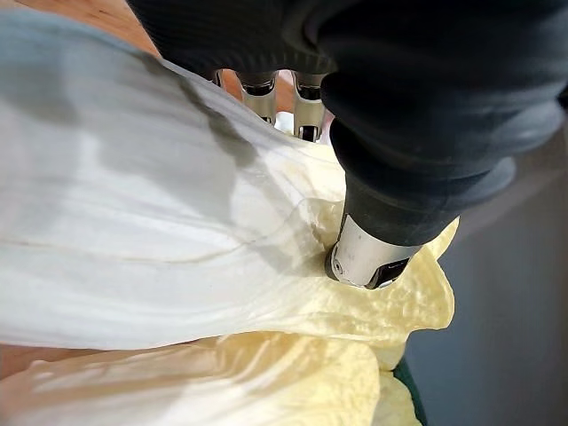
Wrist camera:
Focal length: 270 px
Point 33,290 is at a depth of 10.1 centimetres.
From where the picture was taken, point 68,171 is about 10.6 centimetres away.
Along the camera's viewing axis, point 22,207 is 10.1 centimetres out.
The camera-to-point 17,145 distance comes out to 10.1 centimetres.
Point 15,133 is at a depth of 10.1 centimetres.
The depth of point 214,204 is 12.3 centimetres.
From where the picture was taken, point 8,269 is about 9.8 centimetres away.
